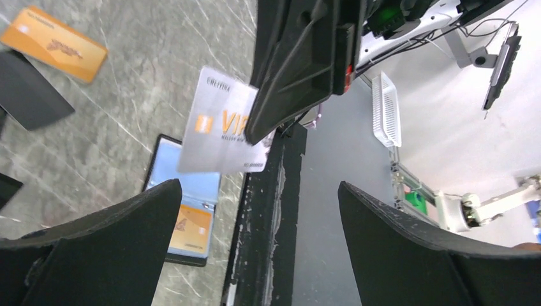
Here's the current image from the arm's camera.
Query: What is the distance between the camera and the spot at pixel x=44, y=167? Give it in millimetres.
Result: 281 millimetres
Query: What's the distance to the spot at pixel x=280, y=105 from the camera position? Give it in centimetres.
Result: 18.2 centimetres
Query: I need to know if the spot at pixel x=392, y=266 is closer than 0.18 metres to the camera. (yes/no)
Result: yes
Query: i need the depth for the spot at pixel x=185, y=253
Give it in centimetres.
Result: 33.9 centimetres
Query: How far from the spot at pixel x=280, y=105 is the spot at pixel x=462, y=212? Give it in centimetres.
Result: 99.2 centimetres
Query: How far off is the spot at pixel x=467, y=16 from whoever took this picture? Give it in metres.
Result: 0.425 metres
